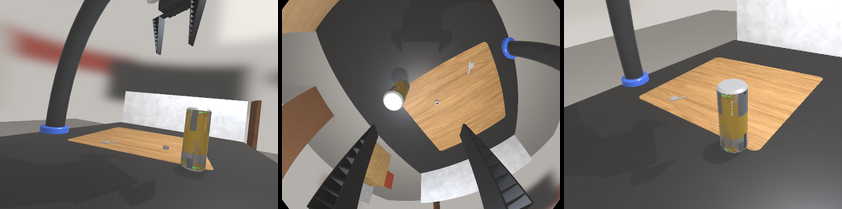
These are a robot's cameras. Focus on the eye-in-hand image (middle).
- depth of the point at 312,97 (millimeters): 947
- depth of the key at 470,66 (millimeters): 323
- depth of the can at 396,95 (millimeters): 236
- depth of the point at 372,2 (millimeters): 216
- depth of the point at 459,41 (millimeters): 289
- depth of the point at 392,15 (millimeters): 250
